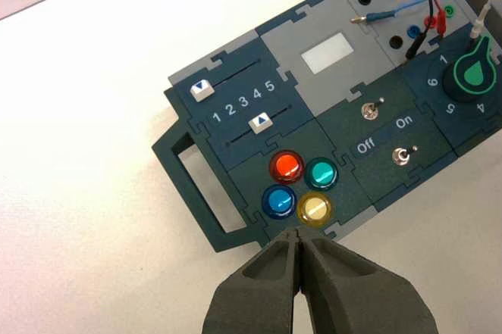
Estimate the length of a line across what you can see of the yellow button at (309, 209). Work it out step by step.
Physical span ≈ 3.2 cm
Edge pixels: (296, 209), (331, 209)
Apparent span = 331 − 296 = 35 px
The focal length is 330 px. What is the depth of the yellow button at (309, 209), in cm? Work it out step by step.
Distance = focal length × physical span ÷ apparent span = 330 × 3.2 ÷ 35 = 30.2 cm
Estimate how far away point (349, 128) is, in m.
0.318
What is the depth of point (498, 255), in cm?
39.7
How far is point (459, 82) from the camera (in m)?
0.308
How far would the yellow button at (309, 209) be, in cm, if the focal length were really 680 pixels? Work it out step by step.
Distance = focal length × physical span ÷ apparent span = 680 × 3.2 ÷ 35 = 62.2 cm
